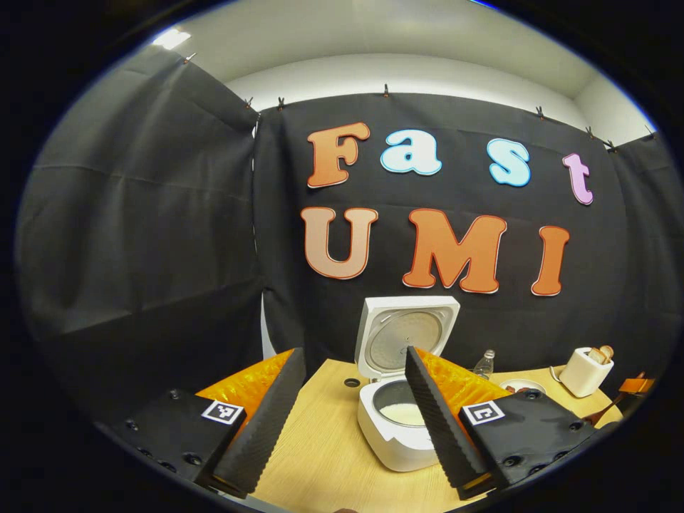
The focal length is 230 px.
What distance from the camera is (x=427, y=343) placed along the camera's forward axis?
49.4 centimetres

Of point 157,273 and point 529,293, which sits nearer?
point 157,273

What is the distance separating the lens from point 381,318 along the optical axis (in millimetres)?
438

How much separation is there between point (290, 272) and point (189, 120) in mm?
885

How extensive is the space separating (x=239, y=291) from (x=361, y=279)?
527 mm

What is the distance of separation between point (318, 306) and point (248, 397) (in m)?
0.932

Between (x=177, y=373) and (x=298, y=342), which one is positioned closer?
(x=177, y=373)

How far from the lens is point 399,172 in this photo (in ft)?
2.606

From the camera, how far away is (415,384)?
111mm

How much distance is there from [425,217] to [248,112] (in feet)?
3.490

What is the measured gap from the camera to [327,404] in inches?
22.04

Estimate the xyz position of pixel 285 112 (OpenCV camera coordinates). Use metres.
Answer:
(-0.312, -0.868, 0.953)

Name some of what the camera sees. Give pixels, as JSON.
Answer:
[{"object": "open cooker", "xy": [400, 421]}]

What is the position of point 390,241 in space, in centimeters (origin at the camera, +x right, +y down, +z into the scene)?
(17.8, -6.4, 81.8)

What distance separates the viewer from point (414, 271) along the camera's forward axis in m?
0.789

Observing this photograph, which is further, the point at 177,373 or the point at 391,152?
the point at 391,152

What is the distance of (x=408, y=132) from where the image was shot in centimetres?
76.7

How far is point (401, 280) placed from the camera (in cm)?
81.6
